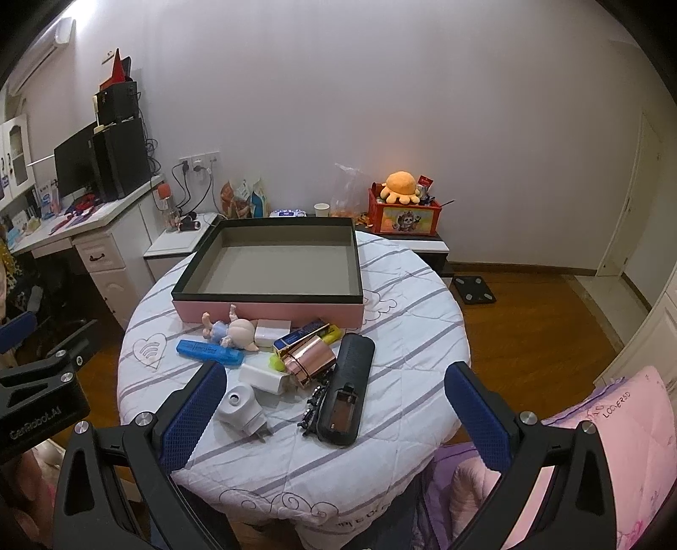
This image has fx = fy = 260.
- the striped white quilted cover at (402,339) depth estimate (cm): 35.5
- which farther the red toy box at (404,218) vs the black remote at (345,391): red toy box
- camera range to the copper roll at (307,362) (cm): 28.3
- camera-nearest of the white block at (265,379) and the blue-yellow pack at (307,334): white block
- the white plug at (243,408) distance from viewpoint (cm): 23.1
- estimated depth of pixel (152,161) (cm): 107.2
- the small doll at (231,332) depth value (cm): 32.4
